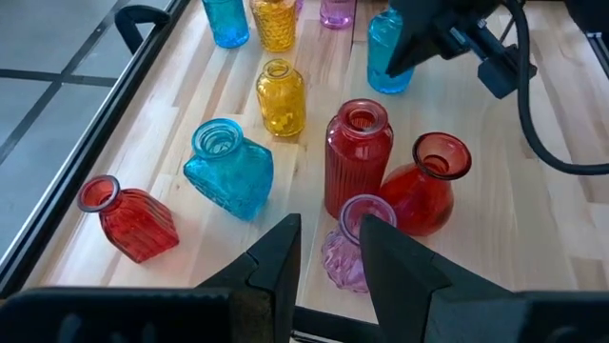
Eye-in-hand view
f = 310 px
lateral correction for the pink vase seen at (341,252) - Right.
TCP delta to the yellow vase seen at (280,84) - 0.042 m left, 0.031 m up and 0.281 m forward.
TCP to the pink vase seen at (341,252) along tool axis - 0.110 m.
